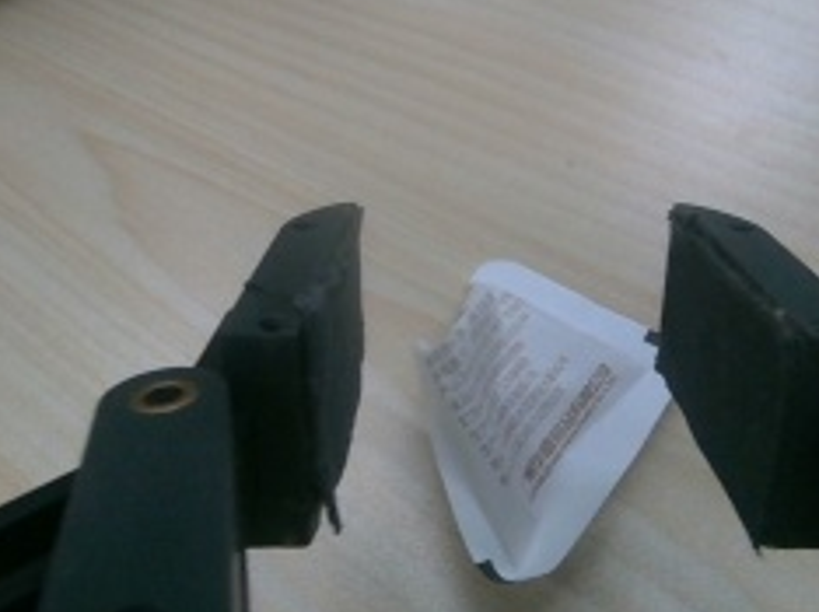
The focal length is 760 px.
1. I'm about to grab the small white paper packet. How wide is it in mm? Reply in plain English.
The small white paper packet: about 45 millimetres.
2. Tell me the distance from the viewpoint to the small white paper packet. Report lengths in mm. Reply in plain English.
The camera is 146 millimetres from the small white paper packet.
